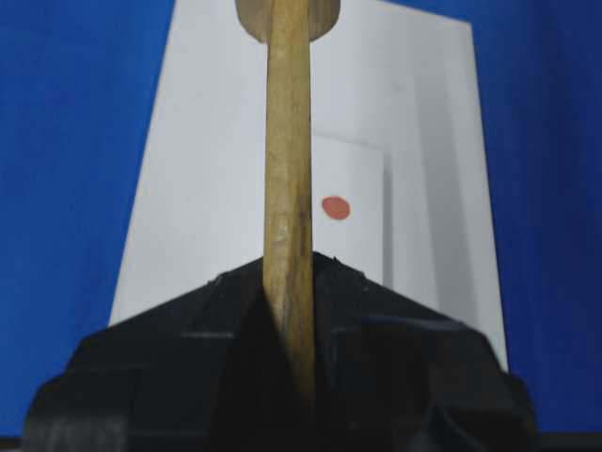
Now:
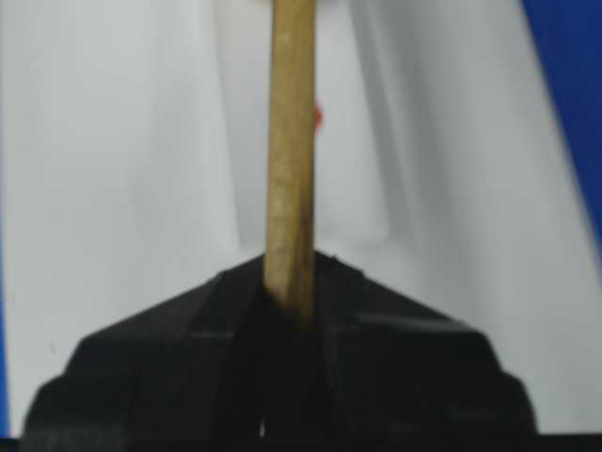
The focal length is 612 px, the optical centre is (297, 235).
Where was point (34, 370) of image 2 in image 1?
out of view
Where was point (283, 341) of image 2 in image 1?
moved
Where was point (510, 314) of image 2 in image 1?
out of view
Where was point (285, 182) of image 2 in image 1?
moved
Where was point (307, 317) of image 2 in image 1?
moved
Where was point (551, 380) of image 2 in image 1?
out of view
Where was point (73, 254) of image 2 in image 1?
out of view
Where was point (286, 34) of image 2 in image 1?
moved
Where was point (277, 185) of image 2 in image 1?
moved
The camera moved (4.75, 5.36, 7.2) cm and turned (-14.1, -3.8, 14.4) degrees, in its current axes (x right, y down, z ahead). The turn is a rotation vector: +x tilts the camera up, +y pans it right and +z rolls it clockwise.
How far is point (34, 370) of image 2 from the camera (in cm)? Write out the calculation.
Same point in image 1: out of view, so can't triangulate
Depth by eye ≈ 21.6 cm
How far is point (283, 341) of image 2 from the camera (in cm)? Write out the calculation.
Same point in image 1: it moved, so can't triangulate
Depth by eye ≈ 11.6 cm
